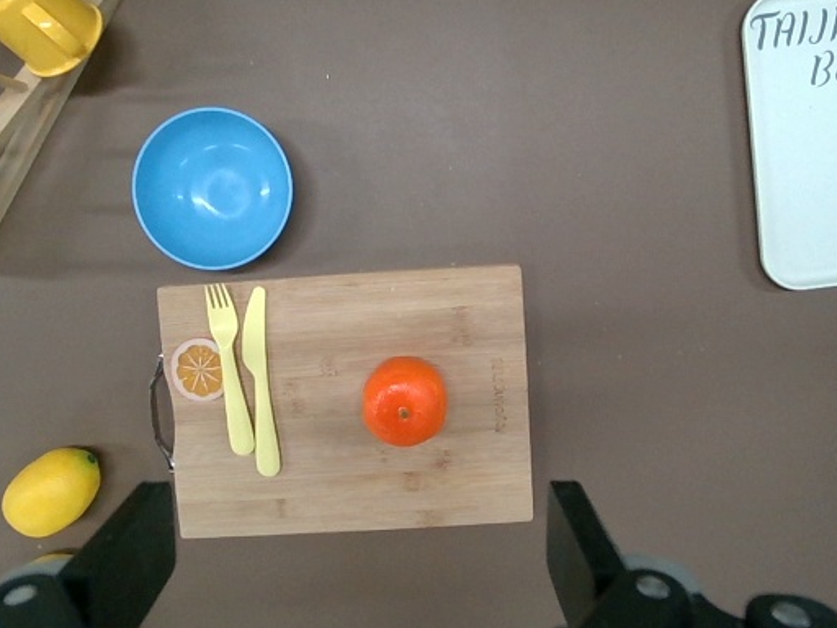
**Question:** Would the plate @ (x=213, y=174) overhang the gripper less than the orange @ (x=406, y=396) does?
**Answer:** No.

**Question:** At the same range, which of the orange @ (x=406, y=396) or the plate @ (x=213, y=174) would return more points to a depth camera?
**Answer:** The plate.

